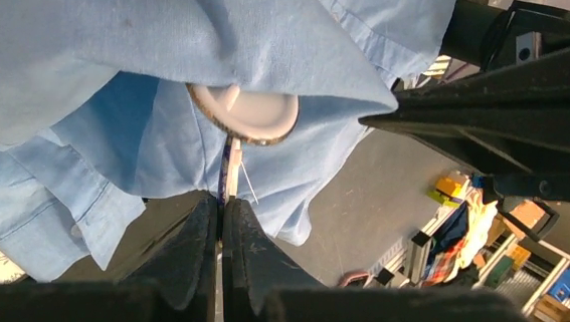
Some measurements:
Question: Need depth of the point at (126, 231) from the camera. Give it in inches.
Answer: About 13.0 in.

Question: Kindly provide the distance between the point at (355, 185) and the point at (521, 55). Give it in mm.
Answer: Roughly 364 mm in a straight line.

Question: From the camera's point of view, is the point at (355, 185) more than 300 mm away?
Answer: Yes.

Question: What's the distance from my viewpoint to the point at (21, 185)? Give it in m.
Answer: Looks like 0.228 m.

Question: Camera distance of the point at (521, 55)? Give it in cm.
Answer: Estimated at 22.3 cm.

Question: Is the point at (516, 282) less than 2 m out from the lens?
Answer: No.

